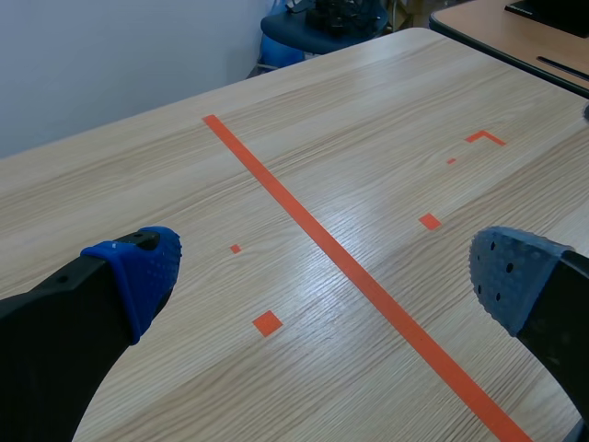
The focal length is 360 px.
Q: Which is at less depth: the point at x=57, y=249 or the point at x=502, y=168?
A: The point at x=57, y=249
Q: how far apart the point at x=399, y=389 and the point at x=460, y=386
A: 51 mm
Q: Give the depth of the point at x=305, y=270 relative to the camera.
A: 363 mm
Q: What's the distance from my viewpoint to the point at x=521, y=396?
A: 291 mm
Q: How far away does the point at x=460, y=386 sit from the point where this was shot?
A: 294 mm
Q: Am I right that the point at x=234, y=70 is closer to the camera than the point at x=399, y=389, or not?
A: No
